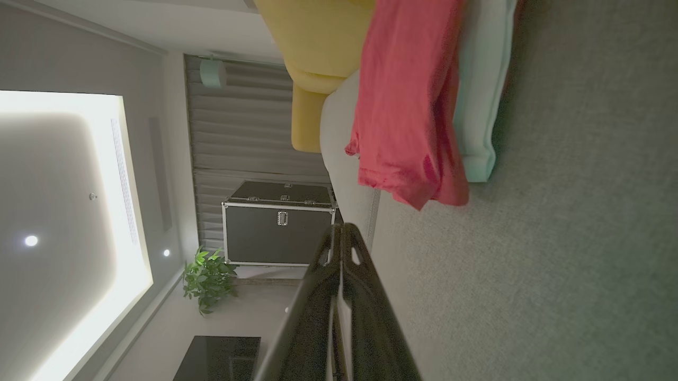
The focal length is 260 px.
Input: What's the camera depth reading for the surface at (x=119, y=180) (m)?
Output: Around 2.45 metres
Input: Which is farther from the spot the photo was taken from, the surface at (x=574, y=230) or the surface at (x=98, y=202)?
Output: The surface at (x=98, y=202)
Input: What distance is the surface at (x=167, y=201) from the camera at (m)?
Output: Around 3.45 metres
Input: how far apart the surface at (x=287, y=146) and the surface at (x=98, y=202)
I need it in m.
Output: Around 2.14 metres
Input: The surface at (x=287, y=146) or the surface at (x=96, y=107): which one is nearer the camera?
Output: The surface at (x=96, y=107)
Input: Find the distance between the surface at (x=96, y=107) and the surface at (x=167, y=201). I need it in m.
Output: Around 1.55 metres
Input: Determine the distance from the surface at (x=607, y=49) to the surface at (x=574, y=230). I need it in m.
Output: Around 0.08 metres
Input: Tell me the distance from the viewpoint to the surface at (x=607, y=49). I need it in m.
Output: Around 0.10 metres
